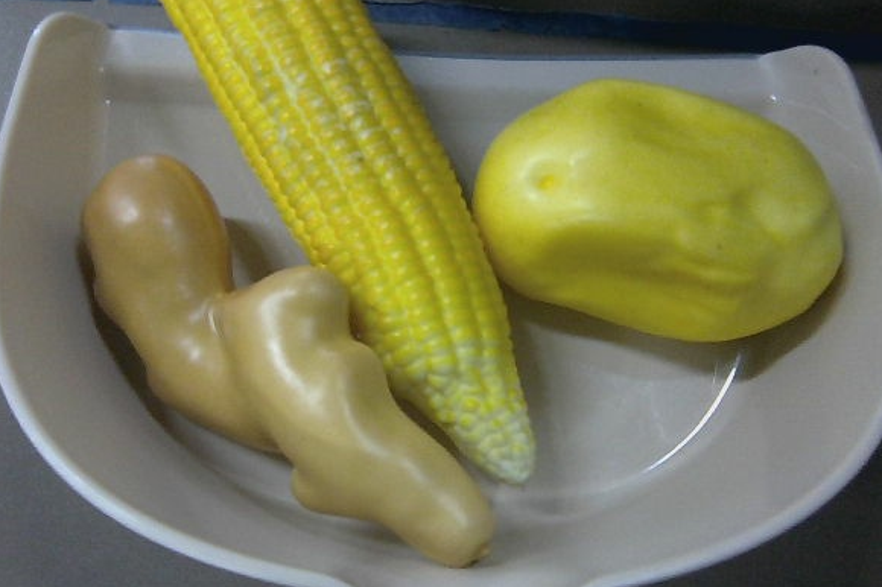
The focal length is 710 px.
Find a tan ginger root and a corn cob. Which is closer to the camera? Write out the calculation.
Tan ginger root: pixel (260, 362), depth ~ 15.7 cm
Corn cob: pixel (324, 113), depth ~ 18.2 cm
Comparison: 15.7 < 18.2
Answer: tan ginger root
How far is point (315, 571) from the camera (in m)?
0.153
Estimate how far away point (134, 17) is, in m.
0.249
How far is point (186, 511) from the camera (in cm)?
16.3
